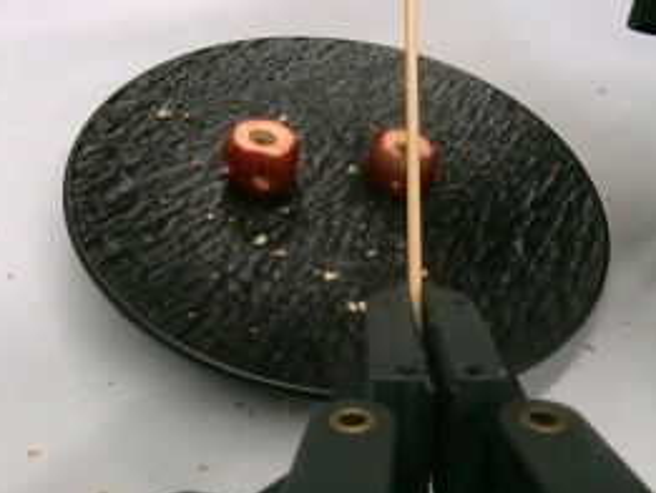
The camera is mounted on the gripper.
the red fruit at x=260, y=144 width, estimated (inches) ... 1.1
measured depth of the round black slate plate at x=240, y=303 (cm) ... 17.7
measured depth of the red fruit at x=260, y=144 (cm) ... 21.6
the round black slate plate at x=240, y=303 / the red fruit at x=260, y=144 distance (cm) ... 7.4
